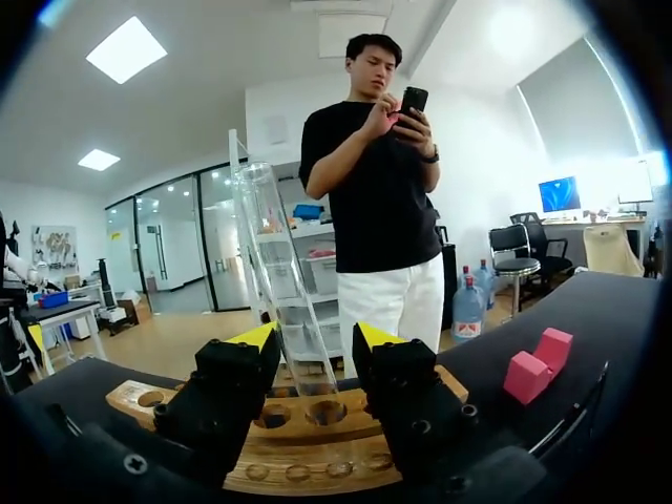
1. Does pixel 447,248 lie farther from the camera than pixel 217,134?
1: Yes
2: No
2
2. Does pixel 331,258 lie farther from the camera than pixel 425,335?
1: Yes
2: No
1
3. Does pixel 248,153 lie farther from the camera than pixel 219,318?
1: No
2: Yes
1
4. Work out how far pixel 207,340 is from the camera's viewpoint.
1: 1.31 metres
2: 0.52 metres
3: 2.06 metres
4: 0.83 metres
3
